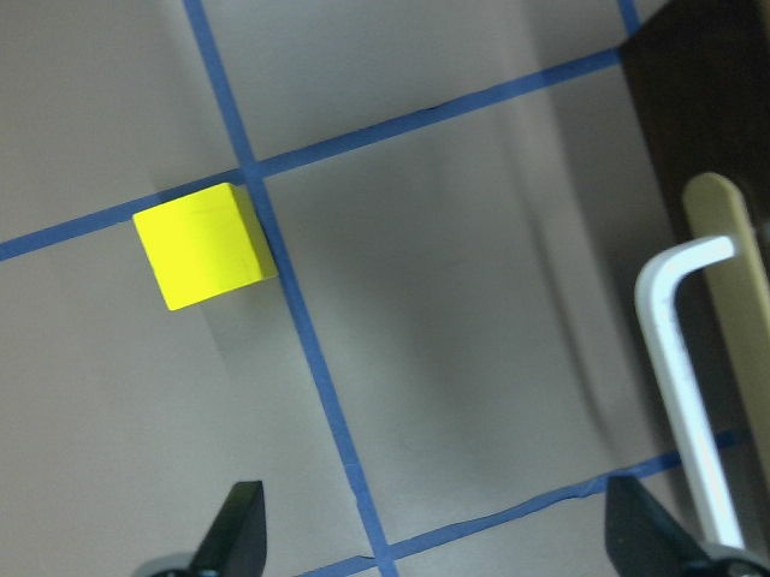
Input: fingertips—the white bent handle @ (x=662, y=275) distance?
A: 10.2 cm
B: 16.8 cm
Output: A: 10.2 cm
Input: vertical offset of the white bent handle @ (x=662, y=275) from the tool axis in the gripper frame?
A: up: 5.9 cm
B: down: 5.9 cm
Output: A: up: 5.9 cm
